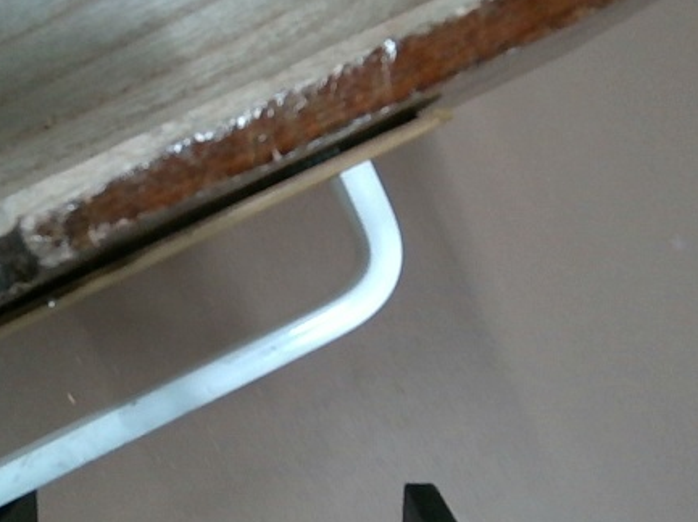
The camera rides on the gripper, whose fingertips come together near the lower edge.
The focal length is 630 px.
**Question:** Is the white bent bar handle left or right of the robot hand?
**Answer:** left

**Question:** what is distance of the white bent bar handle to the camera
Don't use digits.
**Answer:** five inches

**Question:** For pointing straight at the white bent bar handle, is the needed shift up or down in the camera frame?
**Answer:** up

